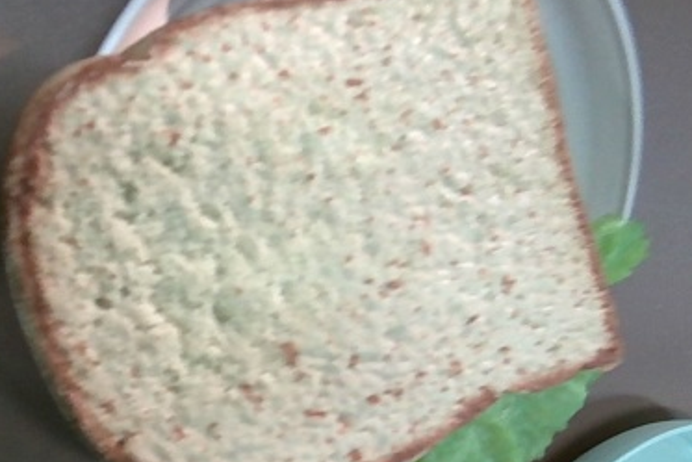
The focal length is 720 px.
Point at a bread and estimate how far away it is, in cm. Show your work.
Location: (299, 231)
Opposite edges: (22, 314), (569, 173)
Size in the image = sqrt((569 - 22)**2 + (314 - 173)**2) = 565 px
True size ~ 12.2 cm
Depth = focal length * true size / size in the image = 720 * 12.2 / 565 = 15.5 cm
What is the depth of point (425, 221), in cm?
15.5
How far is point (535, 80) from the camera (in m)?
0.15
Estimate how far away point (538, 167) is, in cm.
16.0
